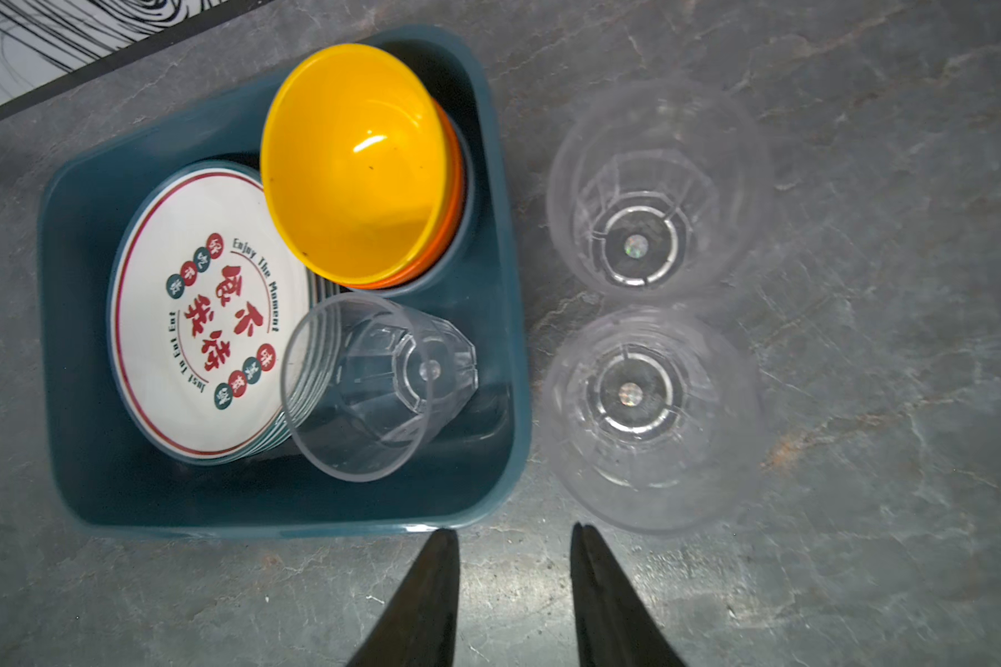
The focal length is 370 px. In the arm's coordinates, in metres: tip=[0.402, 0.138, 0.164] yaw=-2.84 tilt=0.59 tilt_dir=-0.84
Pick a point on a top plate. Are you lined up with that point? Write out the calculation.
Top plate: pixel (211, 283)
Where the gripper would land: (570, 429)
Gap right in the image: about -0.268 m
Gap up in the image: about 0.097 m
Image right, in the arm's axes = (cos(yaw), sin(yaw)) = (cos(-2.84), sin(-2.84)) = (-0.955, -0.297)
Image up, in the arm's axes = (-sin(yaw), cos(yaw)) = (0.297, -0.955)
Move = gap right * image right + gap up * image up = -0.268 * (-0.955, -0.297) + 0.097 * (0.297, -0.955) = (0.285, -0.013) m
New position = tip + move = (0.402, 0.138) + (0.285, -0.013) = (0.687, 0.125) m
Length of the move = sqrt(0.285^2 + (-0.013)^2) = 0.285 m
Lined up (within 0.02 m)? 0.285 >= 0.02, so no
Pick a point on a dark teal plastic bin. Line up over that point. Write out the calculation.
Dark teal plastic bin: pixel (137, 494)
Where the gripper would land: (570, 429)
Gap right in the image: about -0.320 m
Gap up in the image: about -0.052 m
Image right, in the arm's axes = (cos(yaw), sin(yaw)) = (cos(-2.84), sin(-2.84)) = (-0.955, -0.297)
Image up, in the arm's axes = (-sin(yaw), cos(yaw)) = (0.297, -0.955)
Move = gap right * image right + gap up * image up = -0.320 * (-0.955, -0.297) + (-0.052) * (0.297, -0.955) = (0.290, 0.145) m
New position = tip + move = (0.402, 0.138) + (0.290, 0.145) = (0.692, 0.283) m
Length of the move = sqrt(0.290^2 + 0.145^2) = 0.324 m
Lined up before moving (within 0.02 m)? 0.324 >= 0.02, so no
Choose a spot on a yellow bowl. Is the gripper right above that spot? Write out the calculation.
Yellow bowl: pixel (355, 151)
Where the gripper would land: (570, 429)
Gap right in the image: about -0.119 m
Gap up in the image: about 0.159 m
Image right, in the arm's axes = (cos(yaw), sin(yaw)) = (cos(-2.84), sin(-2.84)) = (-0.955, -0.297)
Image up, in the arm's axes = (-sin(yaw), cos(yaw)) = (0.297, -0.955)
Move = gap right * image right + gap up * image up = -0.119 * (-0.955, -0.297) + 0.159 * (0.297, -0.955) = (0.161, -0.117) m
New position = tip + move = (0.402, 0.138) + (0.161, -0.117) = (0.563, 0.021) m
Length of the move = sqrt(0.161^2 + (-0.117)^2) = 0.199 m
Lined up (within 0.02 m)? 0.199 >= 0.02, so no
